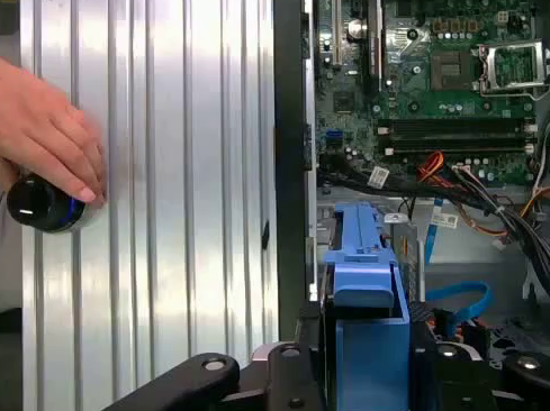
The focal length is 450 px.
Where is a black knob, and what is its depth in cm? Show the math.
Position in the image: (43, 204)
Edges: (31, 227), (55, 187)
Apparent size = √((55 - 31)² + (227 - 187)²) = 47 px
Actual size ≈ 4.5 cm
Distance from the camera = focal length · actual size / apparent size = 450 · 4.5 / 47 = 43.1 cm
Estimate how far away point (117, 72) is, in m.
0.469
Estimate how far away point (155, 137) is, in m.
0.469
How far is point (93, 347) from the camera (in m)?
0.465
